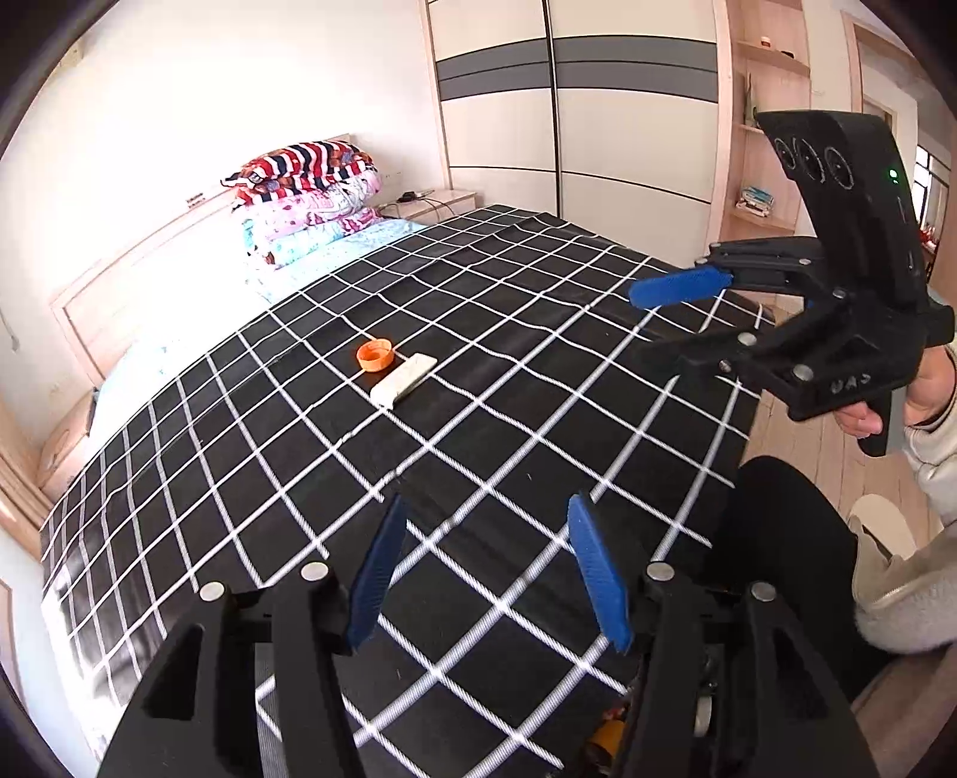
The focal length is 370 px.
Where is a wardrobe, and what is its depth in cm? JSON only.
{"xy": [574, 120], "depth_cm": 135.3}
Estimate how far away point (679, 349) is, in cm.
12.7
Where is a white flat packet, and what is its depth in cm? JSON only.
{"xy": [403, 379], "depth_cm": 27.5}
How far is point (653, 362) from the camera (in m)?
0.135
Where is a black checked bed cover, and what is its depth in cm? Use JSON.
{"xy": [478, 419], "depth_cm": 24.9}
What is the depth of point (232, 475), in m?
0.228
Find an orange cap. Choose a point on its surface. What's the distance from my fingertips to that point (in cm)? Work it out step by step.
Where the fingertips would meet: pixel (487, 504), depth ~ 13.1 cm
Orange cap: pixel (375, 355), depth ~ 29.7 cm
Ahead = object depth - fingertip depth = 29.7 - 13.1 = 16.6 cm
Right of the fingertips ~ -9.4 cm
Down from the fingertips ~ -8.0 cm
Straight-line distance = sqrt(ahead**2 + right**2 + down**2) = sqrt(16.6**2 + (-9.4)**2 + (-8.0)**2) = 20.7 cm
